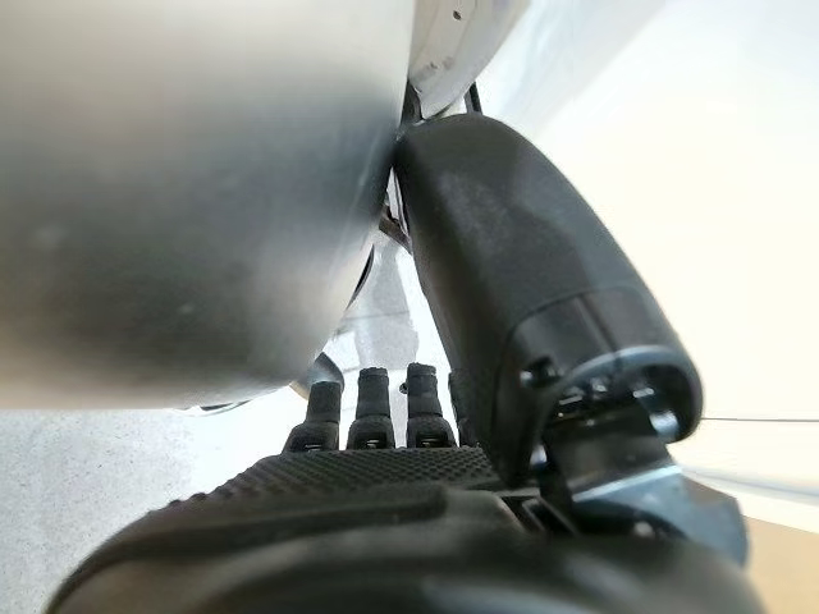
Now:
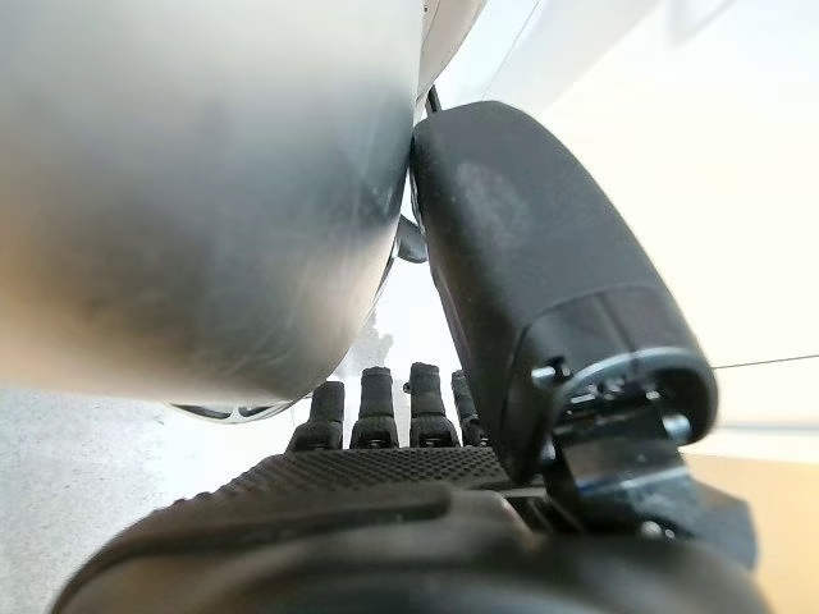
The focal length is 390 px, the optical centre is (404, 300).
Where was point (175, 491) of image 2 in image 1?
[197, 480]
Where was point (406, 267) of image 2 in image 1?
hidden
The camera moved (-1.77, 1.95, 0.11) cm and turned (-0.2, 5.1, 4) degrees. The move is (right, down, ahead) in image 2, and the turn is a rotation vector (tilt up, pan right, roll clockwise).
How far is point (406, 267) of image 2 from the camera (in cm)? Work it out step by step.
Match in image 1: hidden, so can't triangulate
Estimated depth: about 77.8 cm
